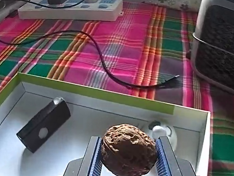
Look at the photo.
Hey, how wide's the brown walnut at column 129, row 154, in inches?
1.2 inches

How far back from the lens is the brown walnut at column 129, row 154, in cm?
10.1 centimetres

